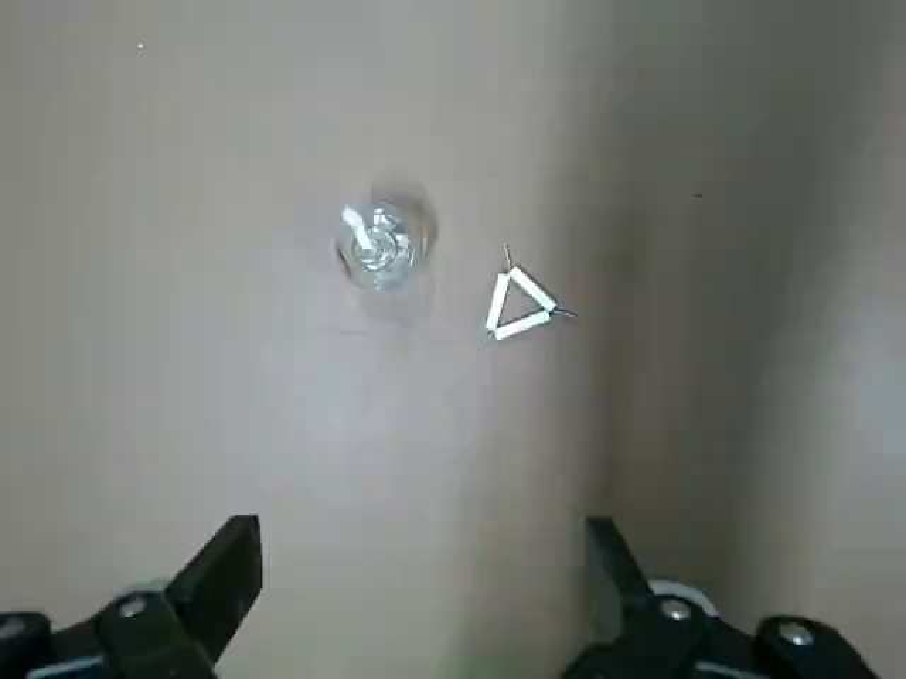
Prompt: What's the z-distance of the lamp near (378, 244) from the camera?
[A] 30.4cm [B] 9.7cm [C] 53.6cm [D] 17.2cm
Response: [C] 53.6cm

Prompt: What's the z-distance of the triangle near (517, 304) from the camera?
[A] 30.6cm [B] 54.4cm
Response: [B] 54.4cm

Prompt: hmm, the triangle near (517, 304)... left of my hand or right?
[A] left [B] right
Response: [B] right

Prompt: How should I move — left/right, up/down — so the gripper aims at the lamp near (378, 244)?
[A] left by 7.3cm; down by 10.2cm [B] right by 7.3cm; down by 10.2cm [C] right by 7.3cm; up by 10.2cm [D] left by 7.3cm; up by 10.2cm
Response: [D] left by 7.3cm; up by 10.2cm

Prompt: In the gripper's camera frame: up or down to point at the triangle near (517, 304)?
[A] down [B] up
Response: [B] up

